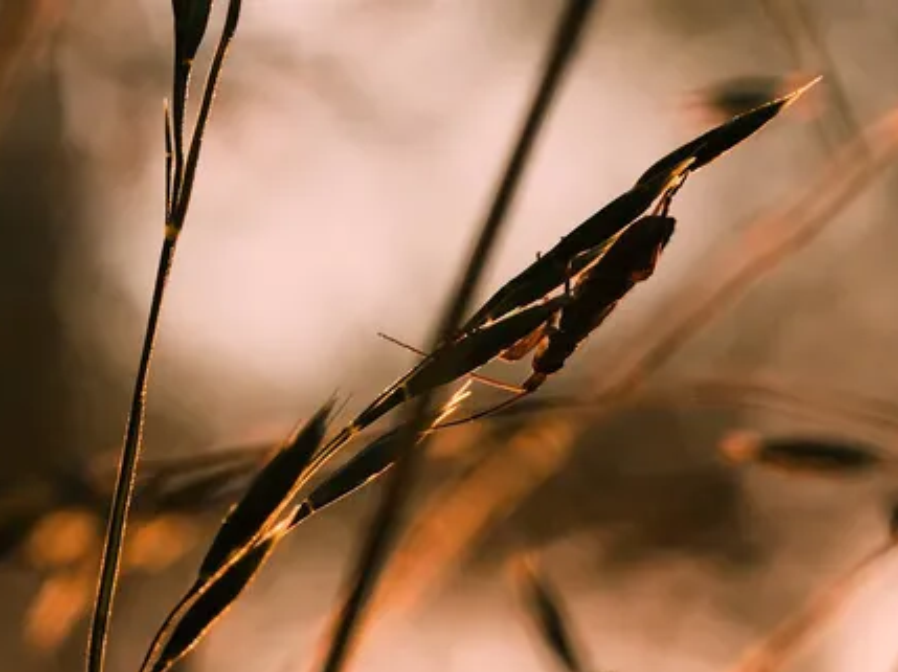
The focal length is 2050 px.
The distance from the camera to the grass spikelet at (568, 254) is 10 cm.
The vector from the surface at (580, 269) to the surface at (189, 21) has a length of 2 cm.
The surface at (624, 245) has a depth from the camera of 10 cm.
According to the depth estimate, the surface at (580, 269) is 10 cm from the camera.
